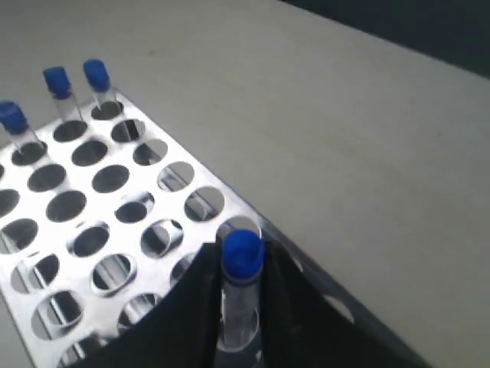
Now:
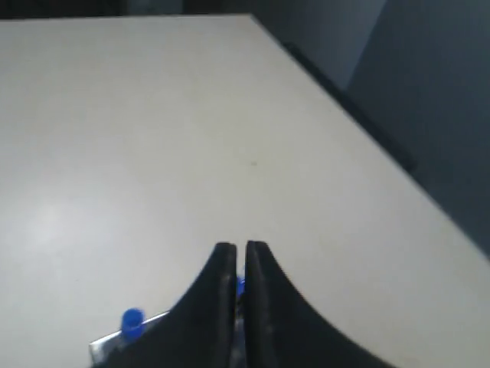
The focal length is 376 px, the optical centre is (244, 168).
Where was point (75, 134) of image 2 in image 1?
out of view
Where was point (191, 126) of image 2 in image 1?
[85, 46]
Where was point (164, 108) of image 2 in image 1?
[57, 40]
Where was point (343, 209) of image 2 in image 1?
[246, 62]
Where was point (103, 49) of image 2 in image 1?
out of view
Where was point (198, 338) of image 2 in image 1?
on the gripper
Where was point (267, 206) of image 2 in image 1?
[169, 83]
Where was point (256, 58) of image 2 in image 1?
out of view
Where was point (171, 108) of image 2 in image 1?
[64, 38]
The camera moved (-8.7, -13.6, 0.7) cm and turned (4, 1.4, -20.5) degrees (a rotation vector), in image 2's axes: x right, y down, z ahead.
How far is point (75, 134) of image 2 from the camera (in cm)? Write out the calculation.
In image 1: out of view, so can't triangulate
Depth by eye ≈ 45.0 cm
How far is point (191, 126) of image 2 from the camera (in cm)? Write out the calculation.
In image 1: (85, 46)
Lens distortion: small
With the camera's turn undone = (85, 46) rotated by (-4, -1.4, 20.5) degrees = (126, 25)
Parallax in y = 25 − 126 = -101 px
Pixels from centre = 25 − 168 = -143 px
Depth = (focal length × move down − pixels from centre × move ahead) / parallax = (376 × (-13.6) − (-143) × 0.7) / (-101) = (-5113.6 − (-100.1)) / (-101) = -5013.5 / (-101) = 49.6 cm
